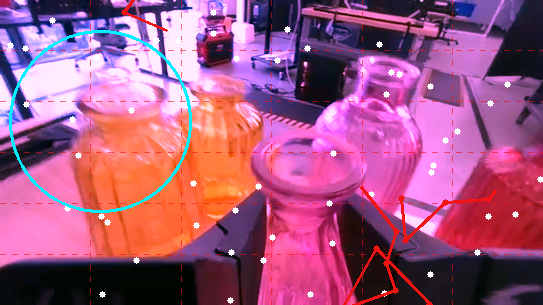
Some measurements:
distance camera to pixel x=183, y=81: 3.04 m
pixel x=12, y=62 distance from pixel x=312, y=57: 3.09 m
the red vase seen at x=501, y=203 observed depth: 0.14 m
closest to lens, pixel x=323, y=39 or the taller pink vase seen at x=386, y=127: the taller pink vase seen at x=386, y=127
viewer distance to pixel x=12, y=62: 2.82 m
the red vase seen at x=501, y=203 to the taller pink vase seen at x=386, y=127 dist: 0.07 m
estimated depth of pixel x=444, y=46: 5.05 m
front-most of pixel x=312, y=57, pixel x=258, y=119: pixel x=258, y=119
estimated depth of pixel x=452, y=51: 4.96 m
